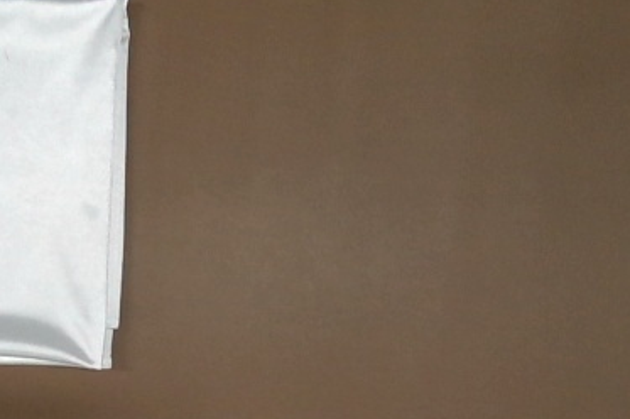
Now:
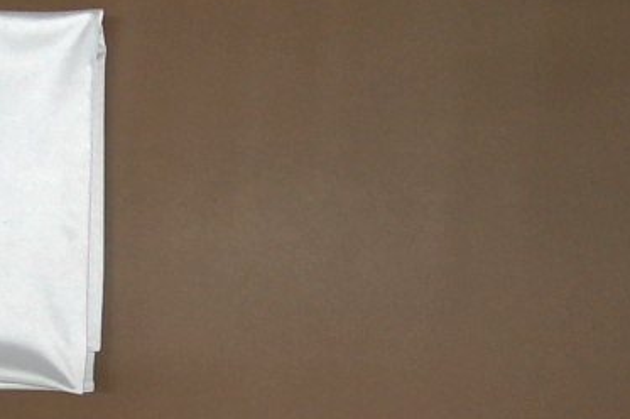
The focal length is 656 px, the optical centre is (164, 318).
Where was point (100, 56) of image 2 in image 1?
[124, 40]
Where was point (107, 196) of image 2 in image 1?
[128, 177]
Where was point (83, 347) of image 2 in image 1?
[102, 323]
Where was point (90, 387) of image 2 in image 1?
[108, 364]
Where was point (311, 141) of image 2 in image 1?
[329, 127]
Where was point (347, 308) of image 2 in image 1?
[361, 291]
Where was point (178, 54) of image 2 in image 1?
[200, 40]
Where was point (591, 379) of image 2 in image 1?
[601, 365]
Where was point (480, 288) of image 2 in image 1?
[492, 274]
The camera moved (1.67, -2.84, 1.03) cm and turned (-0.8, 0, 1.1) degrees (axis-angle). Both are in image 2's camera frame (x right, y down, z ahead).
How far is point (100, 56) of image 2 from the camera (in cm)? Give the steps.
Same point in image 1: (124, 40)
Lens distortion: small
Corrected for the turn = (124, 40) rotated by (0.8, 0, -1.1) degrees = (118, 30)
Parallax in y = 30 - 56 = -26 px
Pixels from centre = 30 - 318 = -288 px
Depth = (focal length × move down - pixels from centre × move ahead) / parallax = (656 × (-2.84) - (-288) × 1.03) / (-26) = (-1863.04 - (-296.64)) / (-26) = -1566.4 / (-26) = 60.2 cm
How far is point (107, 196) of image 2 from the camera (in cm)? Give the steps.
Same point in image 1: (128, 177)
Lens distortion: small
Corrected for the turn = (128, 177) rotated by (0.8, 0, -1.1) degrees = (125, 168)
Parallax in y = 168 - 196 = -28 px
Pixels from centre = 168 - 318 = -150 px
Depth = (focal length × move down - pixels from centre × move ahead) / parallax = (656 × (-2.84) - (-150) × 1.03) / (-28) = (-1863.04 - (-154.5)) / (-28) = -1708.54 / (-28) = 61.0 cm
